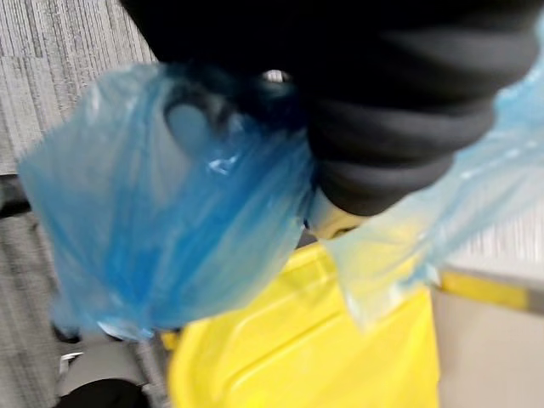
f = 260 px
The distance between the lens and the point at <72, 49> is 506 mm.
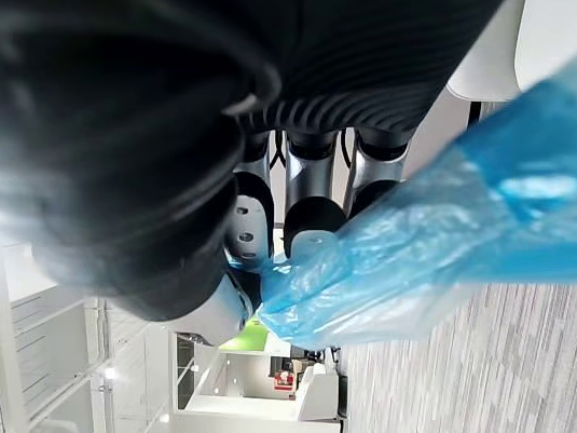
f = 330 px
The distance between the lens and the point at <532, 367> is 1046 mm.
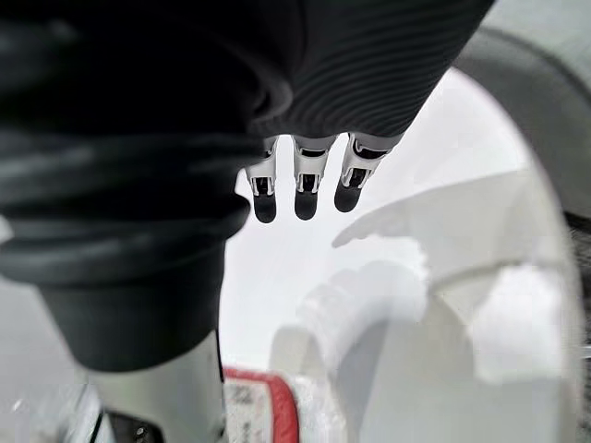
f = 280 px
The distance between the lens and the point at <450, 389> is 142 mm.
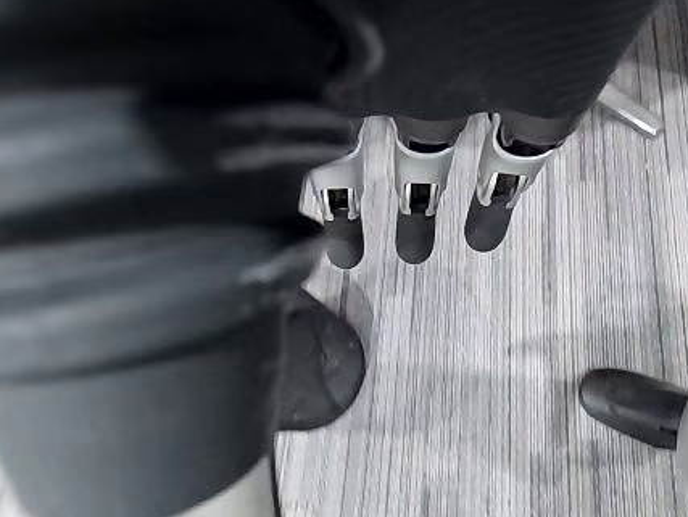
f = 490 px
The distance between the lens and the point at <630, 390> is 498 mm.
